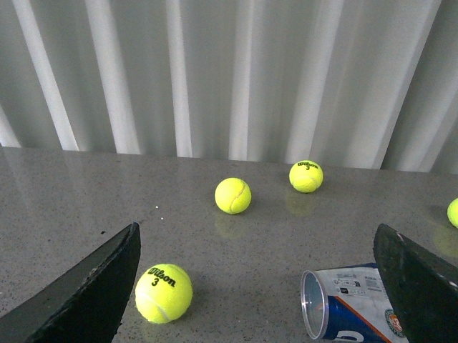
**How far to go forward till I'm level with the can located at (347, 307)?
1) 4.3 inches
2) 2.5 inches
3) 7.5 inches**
1) 4.3 inches

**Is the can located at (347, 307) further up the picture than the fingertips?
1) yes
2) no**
2) no

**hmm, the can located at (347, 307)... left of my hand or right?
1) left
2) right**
2) right

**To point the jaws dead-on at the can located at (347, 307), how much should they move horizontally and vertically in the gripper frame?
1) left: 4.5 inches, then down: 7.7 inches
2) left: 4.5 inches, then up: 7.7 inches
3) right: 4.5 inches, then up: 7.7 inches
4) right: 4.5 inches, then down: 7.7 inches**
4) right: 4.5 inches, then down: 7.7 inches

